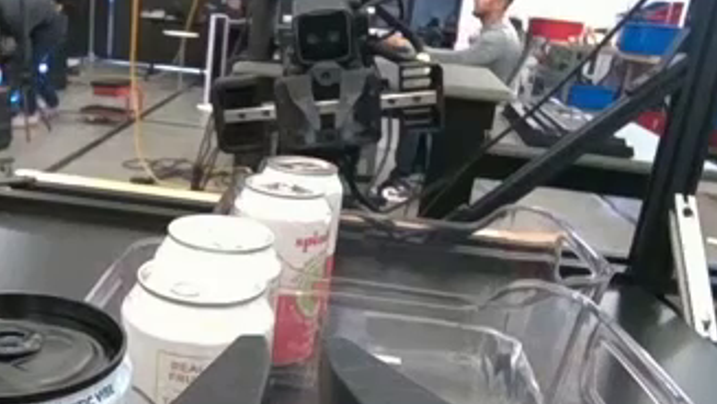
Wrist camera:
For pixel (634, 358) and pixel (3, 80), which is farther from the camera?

pixel (3, 80)

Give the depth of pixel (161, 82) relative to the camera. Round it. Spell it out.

four hundred forty centimetres

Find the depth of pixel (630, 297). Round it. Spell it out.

seventy-nine centimetres

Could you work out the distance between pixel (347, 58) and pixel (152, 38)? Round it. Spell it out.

three hundred ninety-five centimetres

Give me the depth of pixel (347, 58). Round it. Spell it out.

fifty-nine centimetres

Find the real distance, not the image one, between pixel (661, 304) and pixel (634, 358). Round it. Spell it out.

forty-eight centimetres

